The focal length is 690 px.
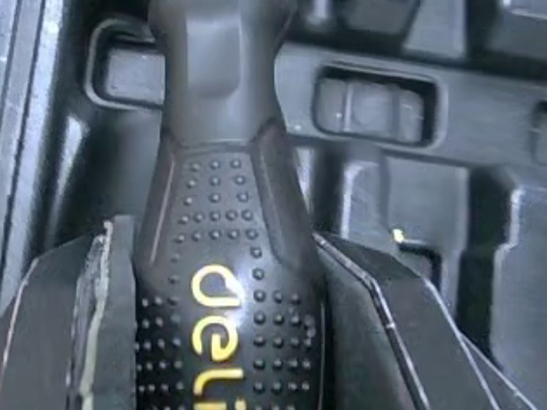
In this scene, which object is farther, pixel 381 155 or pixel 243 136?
pixel 381 155

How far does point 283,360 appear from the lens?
0.074 meters

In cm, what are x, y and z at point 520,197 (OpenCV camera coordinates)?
(4.2, -0.1, 12.5)

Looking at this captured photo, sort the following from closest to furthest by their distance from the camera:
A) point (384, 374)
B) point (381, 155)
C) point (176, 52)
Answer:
point (384, 374)
point (176, 52)
point (381, 155)

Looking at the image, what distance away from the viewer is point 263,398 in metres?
0.072

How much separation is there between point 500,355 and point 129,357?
78 millimetres

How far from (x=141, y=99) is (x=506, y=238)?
0.067 meters

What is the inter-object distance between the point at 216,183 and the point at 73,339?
0.087 feet

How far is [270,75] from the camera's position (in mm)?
89

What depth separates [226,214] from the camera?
79 millimetres

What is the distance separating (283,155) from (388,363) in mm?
31

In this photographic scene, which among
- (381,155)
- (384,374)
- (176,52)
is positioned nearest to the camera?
(384,374)

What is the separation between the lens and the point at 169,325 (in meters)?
0.073

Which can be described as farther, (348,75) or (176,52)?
(348,75)

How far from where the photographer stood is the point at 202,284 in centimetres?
7.5

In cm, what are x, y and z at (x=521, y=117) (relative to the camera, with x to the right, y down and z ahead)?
(4.6, -1.6, 13.6)

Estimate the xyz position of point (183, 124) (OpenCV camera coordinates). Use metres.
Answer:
(-0.011, -0.010, 0.084)

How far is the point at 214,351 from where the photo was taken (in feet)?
0.238

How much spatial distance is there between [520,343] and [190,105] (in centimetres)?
7.3

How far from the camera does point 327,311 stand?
0.079 meters

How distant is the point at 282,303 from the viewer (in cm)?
7.5

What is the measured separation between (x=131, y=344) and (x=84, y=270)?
13 millimetres
